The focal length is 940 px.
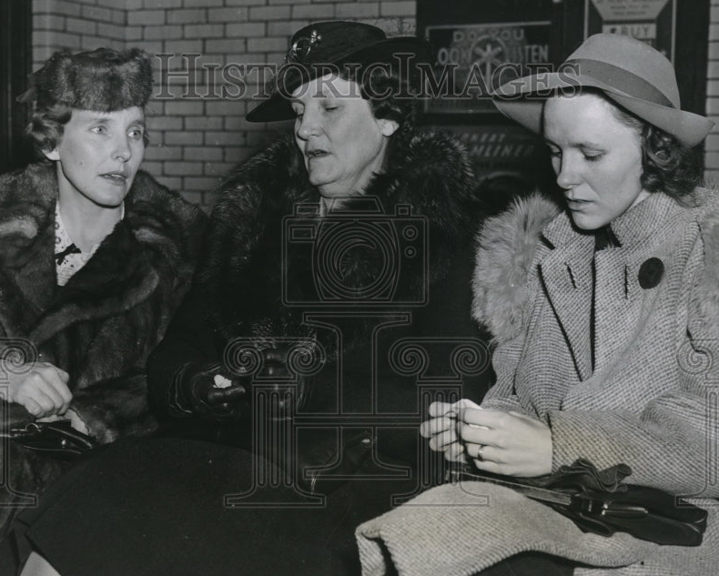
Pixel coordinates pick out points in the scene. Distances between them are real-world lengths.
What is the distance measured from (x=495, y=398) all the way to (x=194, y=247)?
1.29 m

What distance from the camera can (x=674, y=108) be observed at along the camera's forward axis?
291 cm

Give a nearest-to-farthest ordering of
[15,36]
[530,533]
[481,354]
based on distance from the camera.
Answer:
[530,533] < [481,354] < [15,36]

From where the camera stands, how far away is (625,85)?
288 centimetres

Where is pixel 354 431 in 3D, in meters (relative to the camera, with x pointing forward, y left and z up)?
(3.29, 0.02, -0.50)

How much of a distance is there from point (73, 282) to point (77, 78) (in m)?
0.74

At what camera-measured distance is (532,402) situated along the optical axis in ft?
9.92

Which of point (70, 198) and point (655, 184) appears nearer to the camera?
point (655, 184)

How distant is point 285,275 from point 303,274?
7 cm

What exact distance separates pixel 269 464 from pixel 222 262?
762mm

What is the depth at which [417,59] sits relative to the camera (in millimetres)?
3425

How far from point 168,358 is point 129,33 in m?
2.41

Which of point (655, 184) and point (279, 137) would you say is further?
point (279, 137)

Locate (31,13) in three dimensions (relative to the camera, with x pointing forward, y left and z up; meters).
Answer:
(4.94, 1.74, 1.46)

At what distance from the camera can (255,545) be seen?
2.96m

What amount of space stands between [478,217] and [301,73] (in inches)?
32.9

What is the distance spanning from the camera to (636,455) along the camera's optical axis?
2.68m

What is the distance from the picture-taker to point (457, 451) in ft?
9.73

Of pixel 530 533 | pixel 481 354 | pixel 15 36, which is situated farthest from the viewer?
pixel 15 36

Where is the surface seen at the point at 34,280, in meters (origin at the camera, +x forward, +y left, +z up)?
(3.42, 1.19, 0.03)

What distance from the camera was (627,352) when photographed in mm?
2865

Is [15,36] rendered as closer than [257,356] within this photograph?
No

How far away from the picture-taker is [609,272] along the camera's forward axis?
116 inches
